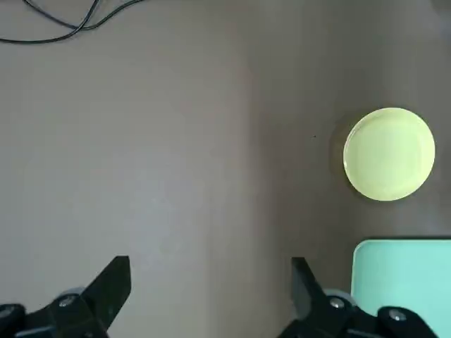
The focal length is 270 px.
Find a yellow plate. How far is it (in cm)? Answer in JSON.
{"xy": [389, 154], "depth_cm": 55.5}
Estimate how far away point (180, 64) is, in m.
0.530
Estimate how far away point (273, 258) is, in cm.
57.6
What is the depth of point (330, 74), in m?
0.539
